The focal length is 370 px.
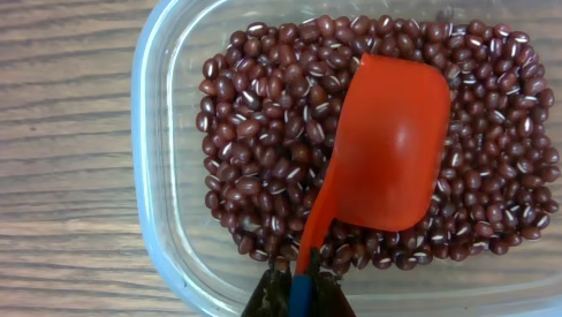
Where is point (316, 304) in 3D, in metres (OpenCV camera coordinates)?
(0.007, 0.030, 0.076)

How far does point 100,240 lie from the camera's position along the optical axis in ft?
0.627

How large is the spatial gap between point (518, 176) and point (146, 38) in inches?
5.59

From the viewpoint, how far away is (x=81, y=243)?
0.192 meters

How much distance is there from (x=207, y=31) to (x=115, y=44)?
0.045 m

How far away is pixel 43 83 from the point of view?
18.7 cm

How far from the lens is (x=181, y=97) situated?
0.184 metres

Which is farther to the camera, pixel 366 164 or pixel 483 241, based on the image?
pixel 483 241

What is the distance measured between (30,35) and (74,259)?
0.363 ft

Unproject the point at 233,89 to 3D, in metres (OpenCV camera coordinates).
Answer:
(-0.018, -0.026, 0.143)

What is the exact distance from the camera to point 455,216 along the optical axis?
141 mm

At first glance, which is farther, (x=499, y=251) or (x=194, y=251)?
(x=194, y=251)

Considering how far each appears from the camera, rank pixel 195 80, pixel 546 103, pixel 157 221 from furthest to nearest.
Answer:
pixel 195 80
pixel 546 103
pixel 157 221

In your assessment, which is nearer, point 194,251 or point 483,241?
point 483,241

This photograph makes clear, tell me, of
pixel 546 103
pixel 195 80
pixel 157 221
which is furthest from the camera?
pixel 195 80

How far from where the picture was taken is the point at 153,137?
0.366ft

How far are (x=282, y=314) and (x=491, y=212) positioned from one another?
0.106 m

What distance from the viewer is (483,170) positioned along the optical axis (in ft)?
0.469

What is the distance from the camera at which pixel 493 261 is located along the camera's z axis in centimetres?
18.1

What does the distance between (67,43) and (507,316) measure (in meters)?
0.215

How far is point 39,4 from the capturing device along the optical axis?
185mm

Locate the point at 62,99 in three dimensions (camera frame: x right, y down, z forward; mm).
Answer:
(-105, -28, 187)

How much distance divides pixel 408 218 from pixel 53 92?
17.3 cm
